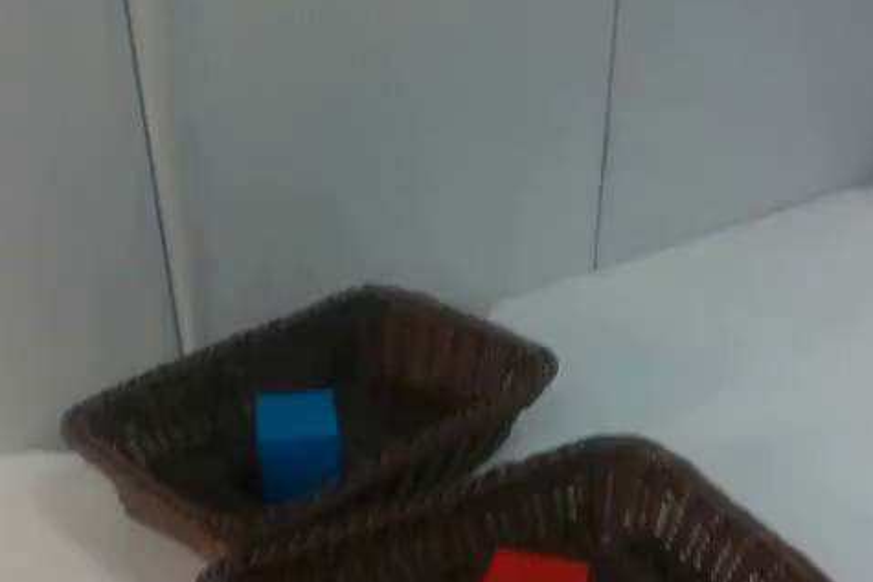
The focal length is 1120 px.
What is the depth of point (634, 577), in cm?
64.7
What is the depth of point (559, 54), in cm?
89.0
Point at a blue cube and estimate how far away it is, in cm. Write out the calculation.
Position in the image: (296, 425)
Opposite edges: (258, 449), (340, 442)
Size in the image = √((340 − 258)² + (449 − 442)²) = 82 px
Actual size ≈ 5.0 cm
Distance = focal length × actual size ÷ size in the image = 1120 × 5.0 ÷ 82 = 68.3 cm
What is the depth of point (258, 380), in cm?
78.6
